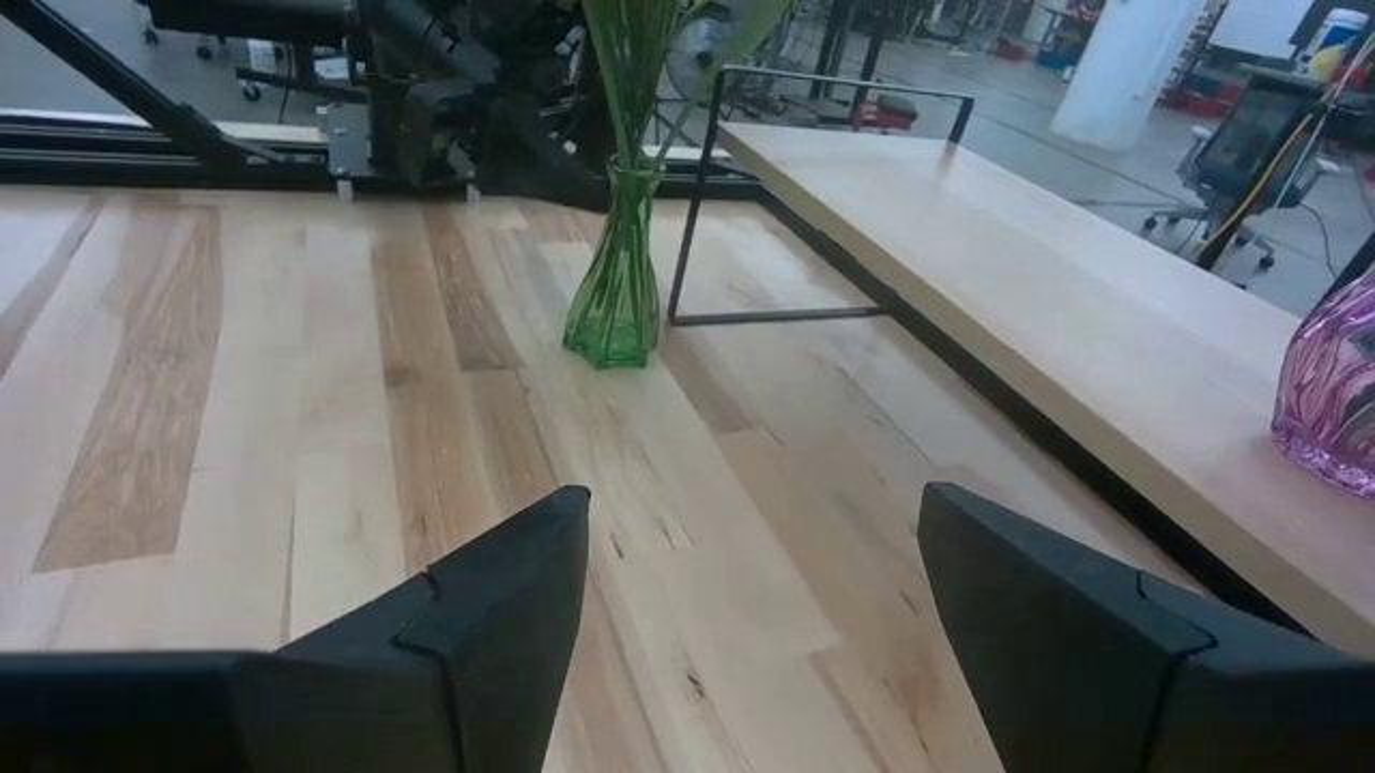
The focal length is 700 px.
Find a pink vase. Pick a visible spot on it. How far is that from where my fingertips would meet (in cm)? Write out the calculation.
Where the fingertips would meet: pixel (757, 508), depth ≈ 10.9 cm
Pink vase: pixel (1324, 400), depth ≈ 20.6 cm
Ahead = object depth - fingertip depth = 20.6 - 10.9 = 9.7 cm
Right of the fingertips ≈ 17.8 cm
Down from the fingertips ≈ -1.5 cm
Distance = √(ahead² + right² + down²) = √(9.7² + 17.8² + (-1.5)²) = 20.3 cm
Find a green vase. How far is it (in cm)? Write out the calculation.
Pixel: (613, 314)
Edges: (606, 365), (634, 169)
Span in the image = √((634 - 606)² + (365 - 169)²) = 198 px
Real span ≈ 12.5 cm
Depth = focal length × real span / span in the image = 700 × 12.5 / 198 = 44.2 cm
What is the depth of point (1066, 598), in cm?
7.1
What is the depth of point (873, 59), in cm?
465.1
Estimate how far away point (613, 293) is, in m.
0.445
